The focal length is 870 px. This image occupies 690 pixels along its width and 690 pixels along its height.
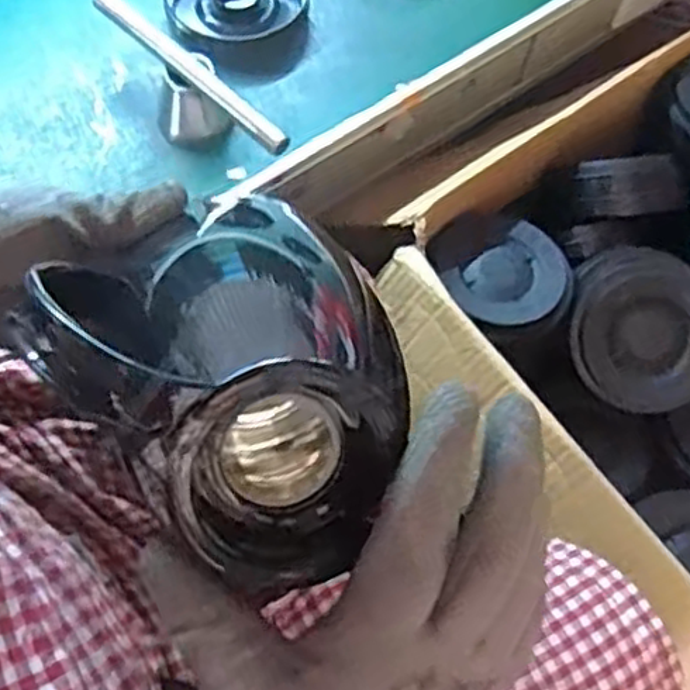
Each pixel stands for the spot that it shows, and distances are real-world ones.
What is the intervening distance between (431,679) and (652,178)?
58.3cm

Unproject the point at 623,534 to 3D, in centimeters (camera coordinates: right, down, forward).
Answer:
(18.5, 12.4, 59.9)

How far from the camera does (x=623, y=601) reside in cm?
47.7

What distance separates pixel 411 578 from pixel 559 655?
0.211 m

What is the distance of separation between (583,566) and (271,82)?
0.446 m

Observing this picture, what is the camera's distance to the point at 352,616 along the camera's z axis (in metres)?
0.279

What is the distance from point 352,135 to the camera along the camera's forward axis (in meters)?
0.704

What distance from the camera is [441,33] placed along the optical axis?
0.741 m

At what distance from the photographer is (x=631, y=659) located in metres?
0.459

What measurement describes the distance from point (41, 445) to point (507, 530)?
0.295m

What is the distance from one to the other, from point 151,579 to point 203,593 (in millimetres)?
19

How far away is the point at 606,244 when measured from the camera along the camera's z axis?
776mm

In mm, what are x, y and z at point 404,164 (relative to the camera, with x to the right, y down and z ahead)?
(62, -189, 887)

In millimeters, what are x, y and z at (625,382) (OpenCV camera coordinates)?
(229, 29, 722)

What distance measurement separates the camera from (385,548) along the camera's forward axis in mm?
278

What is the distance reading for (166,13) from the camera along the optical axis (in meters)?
0.730

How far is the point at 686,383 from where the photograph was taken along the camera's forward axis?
0.716 meters

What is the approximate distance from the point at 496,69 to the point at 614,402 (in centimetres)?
33.9
